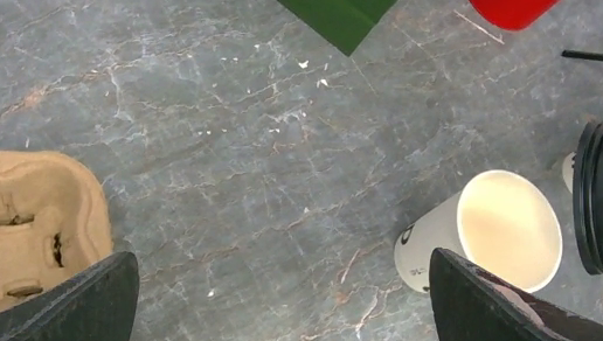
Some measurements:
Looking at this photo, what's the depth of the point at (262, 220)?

Roughly 40.9 cm from the viewpoint.

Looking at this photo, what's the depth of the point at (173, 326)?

Roughly 35.7 cm from the viewpoint.

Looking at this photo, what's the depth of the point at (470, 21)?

Roughly 57.8 cm from the viewpoint.

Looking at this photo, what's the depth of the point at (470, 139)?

Roughly 51.7 cm from the viewpoint.

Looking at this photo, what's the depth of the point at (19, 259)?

Roughly 30.1 cm from the viewpoint.

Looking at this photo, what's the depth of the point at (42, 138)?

Roughly 37.1 cm from the viewpoint.

